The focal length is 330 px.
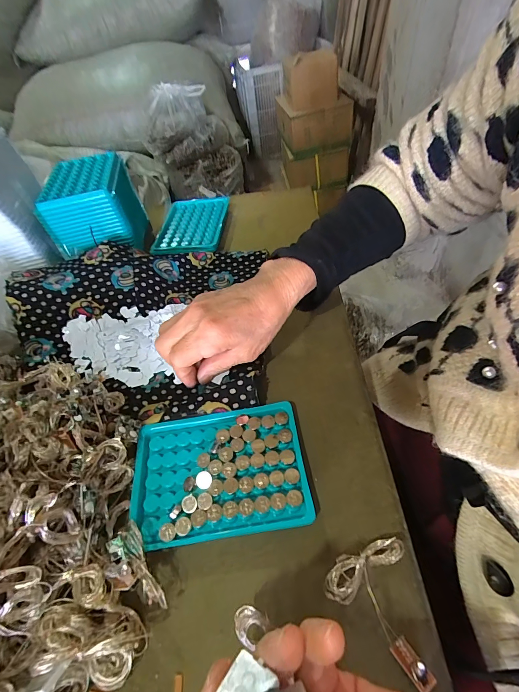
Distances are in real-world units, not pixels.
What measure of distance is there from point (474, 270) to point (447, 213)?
1.135 metres

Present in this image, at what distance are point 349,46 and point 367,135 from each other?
616 mm

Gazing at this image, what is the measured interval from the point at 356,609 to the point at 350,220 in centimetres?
30.7

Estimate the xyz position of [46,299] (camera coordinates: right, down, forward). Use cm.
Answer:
(-22.8, -5.0, 34.9)

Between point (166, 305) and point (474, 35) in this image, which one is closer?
point (166, 305)

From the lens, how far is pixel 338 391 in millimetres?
299

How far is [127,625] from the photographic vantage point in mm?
201

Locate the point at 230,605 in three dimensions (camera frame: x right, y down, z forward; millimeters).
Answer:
(-19, 166, 208)

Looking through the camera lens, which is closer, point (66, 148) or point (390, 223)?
point (390, 223)

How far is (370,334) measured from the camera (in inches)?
39.20

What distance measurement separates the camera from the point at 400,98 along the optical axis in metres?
1.118

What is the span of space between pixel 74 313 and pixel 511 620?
18.22 inches

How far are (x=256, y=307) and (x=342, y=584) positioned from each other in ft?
0.658

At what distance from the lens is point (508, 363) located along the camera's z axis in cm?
18.8

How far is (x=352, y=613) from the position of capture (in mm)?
199

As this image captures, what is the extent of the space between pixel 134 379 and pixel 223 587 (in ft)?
0.632

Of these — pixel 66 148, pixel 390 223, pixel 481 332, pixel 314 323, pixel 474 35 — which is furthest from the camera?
pixel 66 148

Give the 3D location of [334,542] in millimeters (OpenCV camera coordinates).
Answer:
(52, 135, 223)

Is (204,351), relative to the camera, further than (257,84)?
No

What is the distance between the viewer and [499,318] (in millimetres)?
191

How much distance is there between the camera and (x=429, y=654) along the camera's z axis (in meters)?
0.184

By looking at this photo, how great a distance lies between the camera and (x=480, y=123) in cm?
22.8

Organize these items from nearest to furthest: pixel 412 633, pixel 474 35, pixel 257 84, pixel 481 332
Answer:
pixel 412 633
pixel 481 332
pixel 474 35
pixel 257 84
